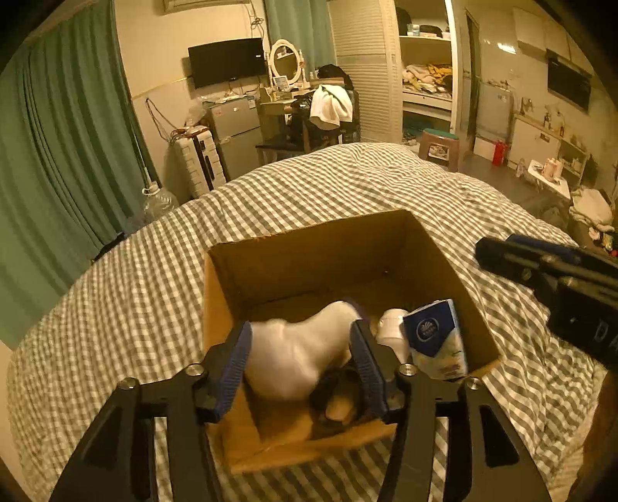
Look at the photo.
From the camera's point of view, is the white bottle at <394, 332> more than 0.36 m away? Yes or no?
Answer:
no
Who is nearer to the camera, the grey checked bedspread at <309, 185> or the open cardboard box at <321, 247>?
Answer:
open cardboard box
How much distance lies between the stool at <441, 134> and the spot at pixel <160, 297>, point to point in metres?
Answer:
2.121
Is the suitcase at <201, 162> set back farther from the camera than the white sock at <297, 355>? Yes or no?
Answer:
yes
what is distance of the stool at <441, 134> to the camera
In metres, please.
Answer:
1.488
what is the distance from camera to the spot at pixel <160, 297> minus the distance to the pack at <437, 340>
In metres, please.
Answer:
0.151
